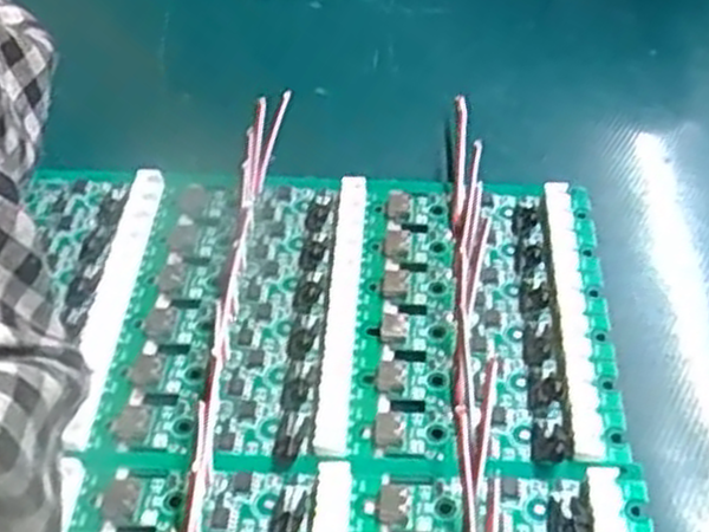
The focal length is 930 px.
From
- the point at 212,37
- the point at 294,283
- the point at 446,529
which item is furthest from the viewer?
the point at 212,37

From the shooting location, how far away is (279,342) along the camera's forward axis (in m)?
0.25

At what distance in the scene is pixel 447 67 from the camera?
13.26 inches

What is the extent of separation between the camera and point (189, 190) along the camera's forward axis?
0.972 ft

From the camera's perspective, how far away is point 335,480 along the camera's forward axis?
0.720 ft

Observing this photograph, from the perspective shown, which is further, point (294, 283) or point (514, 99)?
point (514, 99)

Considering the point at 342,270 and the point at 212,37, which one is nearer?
the point at 342,270

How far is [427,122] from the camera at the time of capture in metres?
0.32

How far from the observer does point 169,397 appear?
243 millimetres

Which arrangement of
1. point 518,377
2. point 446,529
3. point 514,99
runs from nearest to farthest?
point 446,529 < point 518,377 < point 514,99

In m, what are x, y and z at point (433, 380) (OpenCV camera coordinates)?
(0.021, 0.030, 0.244)

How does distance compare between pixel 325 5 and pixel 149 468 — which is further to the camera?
pixel 325 5

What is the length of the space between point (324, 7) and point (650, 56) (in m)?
0.13

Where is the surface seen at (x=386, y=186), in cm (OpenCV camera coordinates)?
(1.0, -2.5, 29.2)

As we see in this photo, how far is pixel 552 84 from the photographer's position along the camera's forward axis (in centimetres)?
33.9

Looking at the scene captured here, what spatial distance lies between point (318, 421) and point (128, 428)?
0.05 m

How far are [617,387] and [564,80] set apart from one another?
0.469 feet

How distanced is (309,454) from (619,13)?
23.2 cm

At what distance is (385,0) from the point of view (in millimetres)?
374

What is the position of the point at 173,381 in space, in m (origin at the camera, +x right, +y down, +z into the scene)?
(-0.047, 0.030, 0.247)

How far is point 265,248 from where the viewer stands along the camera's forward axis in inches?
10.92

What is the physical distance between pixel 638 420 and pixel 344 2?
21.6cm

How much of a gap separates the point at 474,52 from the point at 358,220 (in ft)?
0.32
